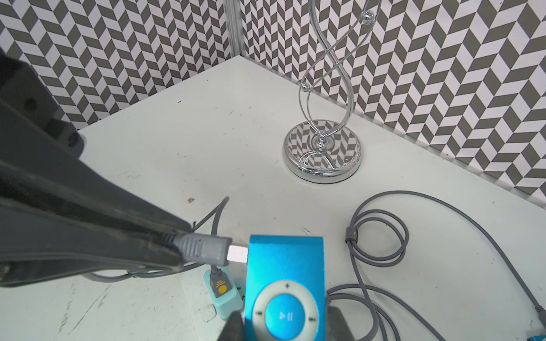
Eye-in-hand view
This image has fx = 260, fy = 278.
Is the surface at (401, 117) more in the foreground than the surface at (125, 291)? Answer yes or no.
No

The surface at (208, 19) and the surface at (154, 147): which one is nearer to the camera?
Between the surface at (154, 147) and the surface at (208, 19), the nearer to the camera turns out to be the surface at (154, 147).

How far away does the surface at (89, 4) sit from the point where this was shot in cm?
In this image, the depth of the surface at (89, 4) is roughly 50cm.

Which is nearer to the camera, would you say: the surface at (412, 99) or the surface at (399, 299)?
In the depth comparison of the surface at (412, 99) and the surface at (399, 299), the closer one is the surface at (399, 299).

